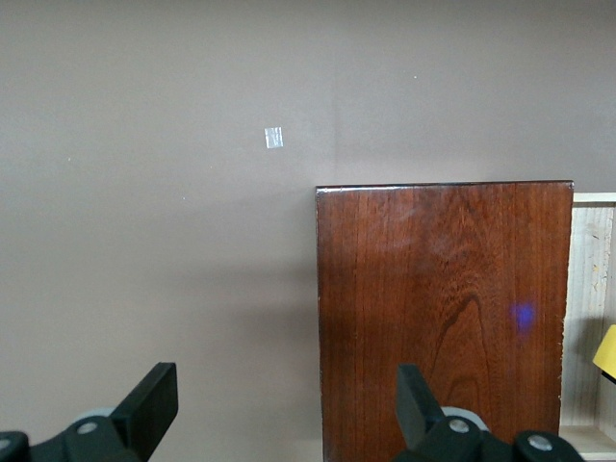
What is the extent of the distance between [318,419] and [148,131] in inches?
20.83

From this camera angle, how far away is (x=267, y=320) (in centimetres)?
59.4

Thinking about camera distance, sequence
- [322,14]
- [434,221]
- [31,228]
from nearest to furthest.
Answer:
[434,221], [322,14], [31,228]

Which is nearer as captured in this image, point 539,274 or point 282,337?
point 539,274

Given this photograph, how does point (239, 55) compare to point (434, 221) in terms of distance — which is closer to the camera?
point (434, 221)

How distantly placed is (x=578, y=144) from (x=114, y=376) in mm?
820

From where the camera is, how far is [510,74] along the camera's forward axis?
21.75 inches

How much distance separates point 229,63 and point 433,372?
494 millimetres

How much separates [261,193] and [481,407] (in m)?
0.398

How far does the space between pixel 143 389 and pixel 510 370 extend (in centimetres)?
38.4

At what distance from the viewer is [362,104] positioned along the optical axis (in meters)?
0.556

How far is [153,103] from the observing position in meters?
0.552

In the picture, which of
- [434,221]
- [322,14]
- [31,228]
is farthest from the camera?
[31,228]

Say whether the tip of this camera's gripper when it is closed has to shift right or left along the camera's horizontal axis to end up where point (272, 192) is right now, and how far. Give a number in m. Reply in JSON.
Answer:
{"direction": "left", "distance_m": 0.048}

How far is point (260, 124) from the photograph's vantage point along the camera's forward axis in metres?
0.558

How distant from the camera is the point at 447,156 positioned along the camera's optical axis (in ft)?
1.859

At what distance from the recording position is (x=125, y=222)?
574 millimetres

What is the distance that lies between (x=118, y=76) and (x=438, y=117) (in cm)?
48.0

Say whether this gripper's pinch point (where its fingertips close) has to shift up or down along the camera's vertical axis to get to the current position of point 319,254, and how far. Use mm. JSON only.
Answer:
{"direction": "up", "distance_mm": 43}

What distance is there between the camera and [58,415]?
0.609 meters

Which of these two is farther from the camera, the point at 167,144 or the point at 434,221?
the point at 167,144

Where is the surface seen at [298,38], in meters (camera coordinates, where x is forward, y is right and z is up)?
(0.542, -0.018, 0.288)

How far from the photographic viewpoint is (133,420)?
0.115 meters

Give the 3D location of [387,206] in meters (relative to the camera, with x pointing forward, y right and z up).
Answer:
(0.366, 0.075, 0.028)

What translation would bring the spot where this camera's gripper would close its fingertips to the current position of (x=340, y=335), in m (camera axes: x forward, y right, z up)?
(0.218, 0.040, -0.040)

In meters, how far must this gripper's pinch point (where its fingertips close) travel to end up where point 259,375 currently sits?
0.476

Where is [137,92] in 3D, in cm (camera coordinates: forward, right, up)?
(55.0, -25.8, 21.2)
